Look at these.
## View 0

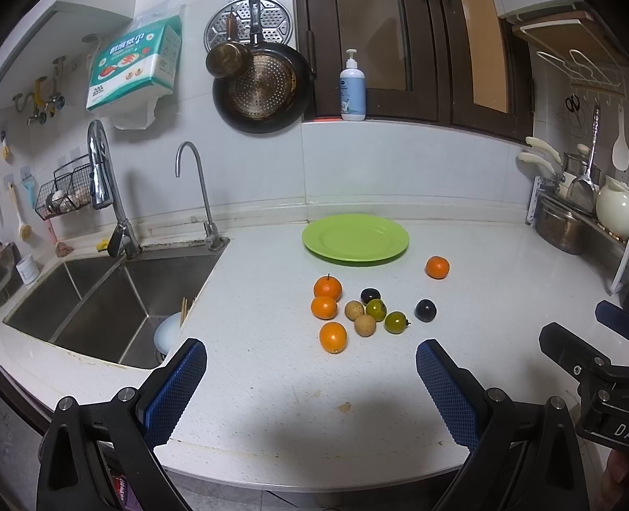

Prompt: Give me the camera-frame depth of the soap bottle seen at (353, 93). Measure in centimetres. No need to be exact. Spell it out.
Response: Forty-nine centimetres

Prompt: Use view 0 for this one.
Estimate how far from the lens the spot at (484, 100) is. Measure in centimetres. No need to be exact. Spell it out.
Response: Fifty-two centimetres

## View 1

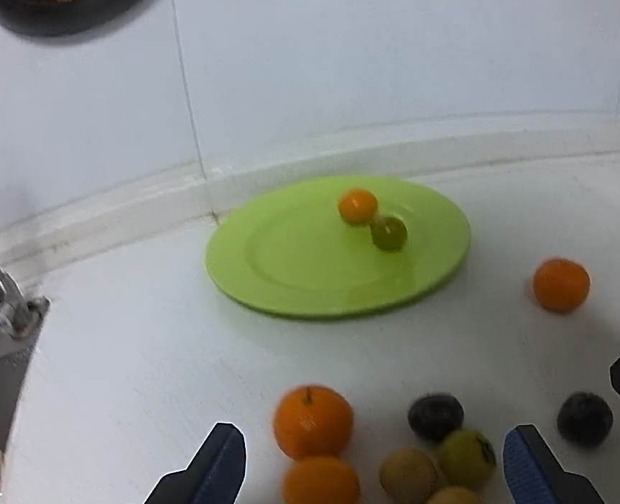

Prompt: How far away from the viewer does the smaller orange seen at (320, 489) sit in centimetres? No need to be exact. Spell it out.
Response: Seventeen centimetres

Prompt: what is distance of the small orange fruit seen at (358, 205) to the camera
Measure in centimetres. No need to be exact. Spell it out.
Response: Thirty-eight centimetres

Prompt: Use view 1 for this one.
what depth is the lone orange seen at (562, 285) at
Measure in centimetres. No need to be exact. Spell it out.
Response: Twenty-six centimetres

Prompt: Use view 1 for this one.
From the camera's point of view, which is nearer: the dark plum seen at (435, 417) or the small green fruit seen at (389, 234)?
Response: The dark plum

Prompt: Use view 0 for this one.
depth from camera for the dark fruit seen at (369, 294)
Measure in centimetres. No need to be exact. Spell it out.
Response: Thirty-four centimetres

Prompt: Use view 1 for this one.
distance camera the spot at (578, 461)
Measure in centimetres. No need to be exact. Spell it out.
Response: Seventeen centimetres

